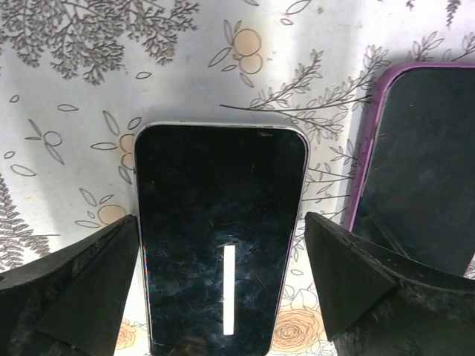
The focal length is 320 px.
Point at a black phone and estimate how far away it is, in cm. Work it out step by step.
Position in the image: (221, 237)
Edges: (141, 240), (289, 240)
Span in pixels = 289 - 141 = 148 px
True span ~ 6.9 cm
Distance from the camera = focal length * true span / span in pixels = 320 * 6.9 / 148 = 14.9 cm
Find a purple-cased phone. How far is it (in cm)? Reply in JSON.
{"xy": [447, 163], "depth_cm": 13.9}
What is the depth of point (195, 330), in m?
0.176
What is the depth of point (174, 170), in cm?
13.1
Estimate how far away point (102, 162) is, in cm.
13.6
